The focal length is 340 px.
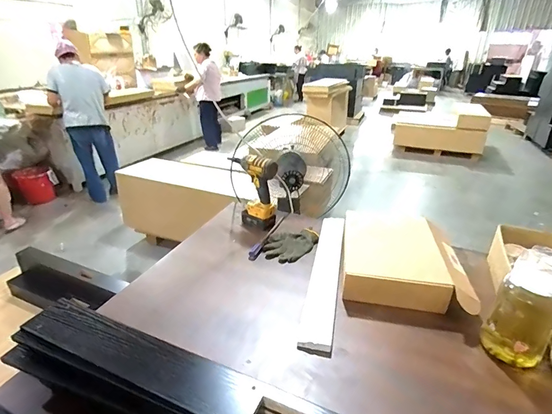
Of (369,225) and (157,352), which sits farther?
(369,225)

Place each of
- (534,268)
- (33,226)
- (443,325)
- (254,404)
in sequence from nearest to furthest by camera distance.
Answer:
(254,404) < (534,268) < (443,325) < (33,226)

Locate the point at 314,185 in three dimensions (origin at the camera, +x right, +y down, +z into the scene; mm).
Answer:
(281, -155, 2434)

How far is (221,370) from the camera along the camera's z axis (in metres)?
0.544

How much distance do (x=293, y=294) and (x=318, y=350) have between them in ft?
0.566

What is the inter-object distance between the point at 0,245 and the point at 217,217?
1.847 meters

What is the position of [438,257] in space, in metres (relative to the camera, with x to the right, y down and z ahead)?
(0.426, 0.132, 0.885)

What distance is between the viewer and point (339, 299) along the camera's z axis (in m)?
0.856

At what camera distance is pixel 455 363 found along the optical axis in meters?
0.729

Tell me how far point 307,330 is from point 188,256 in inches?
17.06

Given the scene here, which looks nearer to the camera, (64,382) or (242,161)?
(64,382)

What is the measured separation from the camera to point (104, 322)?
0.629 m

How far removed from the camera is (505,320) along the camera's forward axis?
2.276 feet

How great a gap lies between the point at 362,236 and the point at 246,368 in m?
0.540

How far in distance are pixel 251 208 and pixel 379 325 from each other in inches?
22.44

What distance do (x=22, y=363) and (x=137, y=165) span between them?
214.7 centimetres

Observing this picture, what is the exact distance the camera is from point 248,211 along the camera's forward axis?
1.167 meters

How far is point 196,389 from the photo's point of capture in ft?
1.725

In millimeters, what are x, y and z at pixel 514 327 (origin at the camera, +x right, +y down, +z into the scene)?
(486, 246, 687)

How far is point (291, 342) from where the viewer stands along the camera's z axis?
2.426 feet

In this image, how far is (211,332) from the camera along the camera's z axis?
0.752 m

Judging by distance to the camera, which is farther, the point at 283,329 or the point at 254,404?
the point at 283,329

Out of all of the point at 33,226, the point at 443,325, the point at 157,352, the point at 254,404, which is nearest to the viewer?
the point at 254,404
